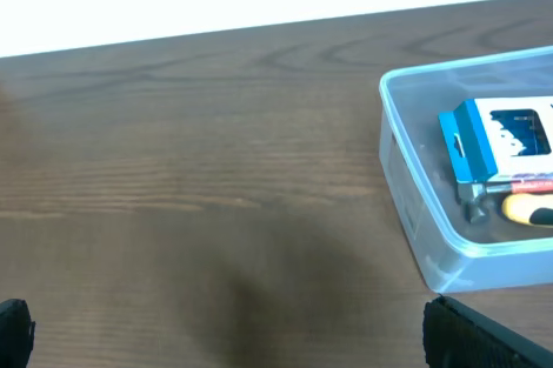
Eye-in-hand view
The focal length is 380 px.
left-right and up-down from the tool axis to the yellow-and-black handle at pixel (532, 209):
right 24.8cm, down 8.8cm
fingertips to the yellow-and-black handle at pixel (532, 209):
33.2cm
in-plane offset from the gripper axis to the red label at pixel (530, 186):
right 25.6cm, down 7.6cm
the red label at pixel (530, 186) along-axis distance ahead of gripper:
22.3cm
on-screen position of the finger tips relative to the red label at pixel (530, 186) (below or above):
below
